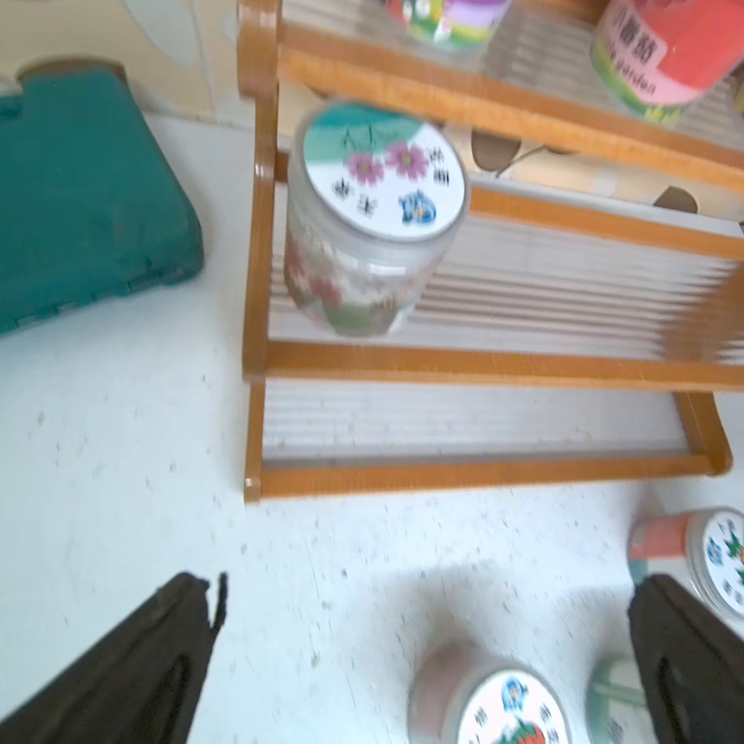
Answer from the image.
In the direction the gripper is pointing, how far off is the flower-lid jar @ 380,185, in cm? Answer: 14.1
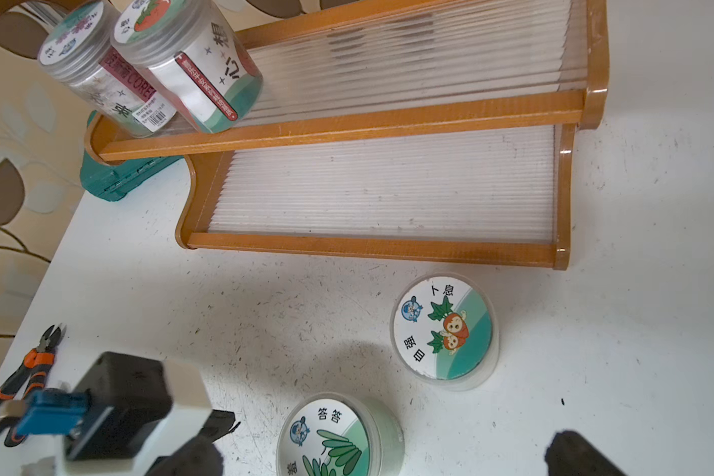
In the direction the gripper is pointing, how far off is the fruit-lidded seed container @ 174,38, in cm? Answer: 23.4
